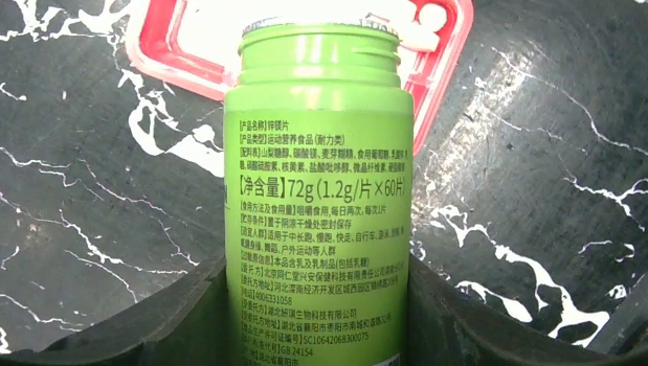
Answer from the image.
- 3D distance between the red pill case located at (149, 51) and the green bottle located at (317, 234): 0.110 meters
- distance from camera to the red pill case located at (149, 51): 0.167 meters
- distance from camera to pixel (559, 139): 0.181 meters
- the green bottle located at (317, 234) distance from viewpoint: 0.098 meters
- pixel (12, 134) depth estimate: 0.189 meters
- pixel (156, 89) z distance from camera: 0.185 meters
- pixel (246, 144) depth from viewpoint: 0.104 meters
